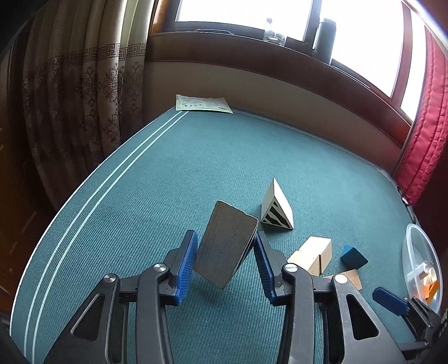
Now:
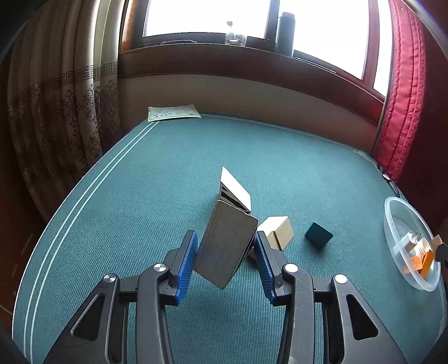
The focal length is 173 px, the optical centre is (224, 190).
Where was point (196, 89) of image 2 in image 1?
[228, 83]
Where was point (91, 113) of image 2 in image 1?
[112, 94]
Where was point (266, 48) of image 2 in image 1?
[305, 52]
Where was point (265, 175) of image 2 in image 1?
[304, 188]
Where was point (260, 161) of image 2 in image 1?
[297, 171]
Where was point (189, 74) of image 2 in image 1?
[222, 66]
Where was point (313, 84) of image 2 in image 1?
[347, 96]
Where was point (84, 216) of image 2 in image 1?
[98, 214]
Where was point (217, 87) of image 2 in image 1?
[251, 84]
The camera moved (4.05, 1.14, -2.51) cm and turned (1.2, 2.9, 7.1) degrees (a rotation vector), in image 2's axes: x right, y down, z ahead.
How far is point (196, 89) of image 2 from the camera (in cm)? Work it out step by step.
Same point in image 1: (228, 83)
Lens distortion: too large to triangulate
Depth by eye ≈ 49.1 cm
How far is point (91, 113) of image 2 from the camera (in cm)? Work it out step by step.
Same point in image 1: (112, 94)
Lens distortion: too large to triangulate
Depth by eye ≈ 40.9 cm
